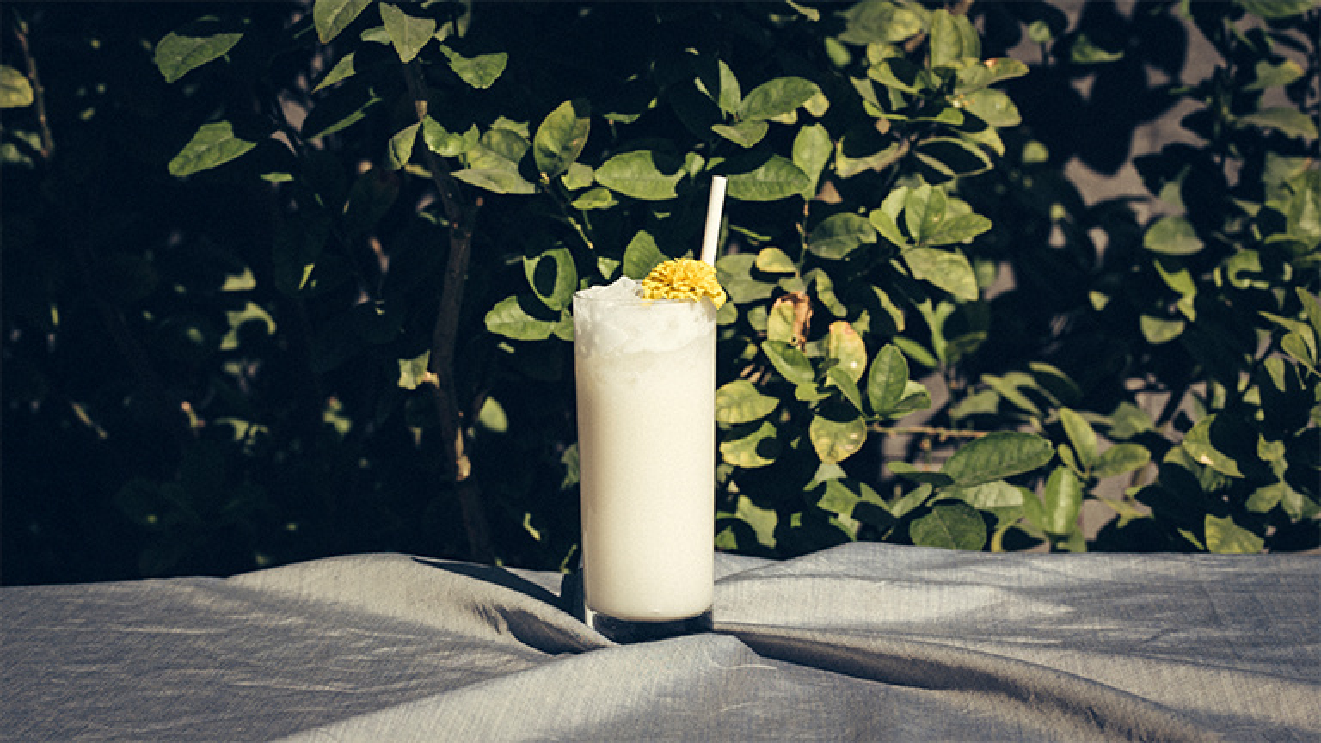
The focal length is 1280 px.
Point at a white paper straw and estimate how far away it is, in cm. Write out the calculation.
Location: (712, 219)
Edges: (707, 262), (719, 176)
Size in pixels = sqrt((719 - 707)**2 + (262 - 176)**2) = 87 px
Real size ~ 4.0 cm
Depth = focal length * real size / size in pixels = 1280 * 4.0 / 87 = 58.9 cm
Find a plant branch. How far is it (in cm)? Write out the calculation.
Location: (449, 331)
Edges: (415, 62), (473, 558)
Size in pixels = sqrt((473 - 415)**2 + (558 - 62)**2) = 499 px
Real size ~ 30.7 cm
Depth = focal length * real size / size in pixels = 1280 * 30.7 / 499 = 78.7 cm
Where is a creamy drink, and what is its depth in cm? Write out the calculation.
Location: (645, 448)
Edges: (649, 279), (649, 620)
Size in pixels = 620 - 279 = 341 px
Real size ~ 15.2 cm
Depth = focal length * real size / size in pixels = 1280 * 15.2 / 341 = 57.1 cm
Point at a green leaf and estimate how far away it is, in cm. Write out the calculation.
Location: (998, 458)
Edges: (941, 470), (1053, 448)
Size in pixels = sqrt((1053 - 941)**2 + (470 - 448)**2) = 114 px
Real size ~ 6.5 cm
Depth = focal length * real size / size in pixels = 1280 * 6.5 / 114 = 73.0 cm
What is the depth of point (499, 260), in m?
0.825
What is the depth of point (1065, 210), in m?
0.982
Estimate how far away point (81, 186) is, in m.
0.876
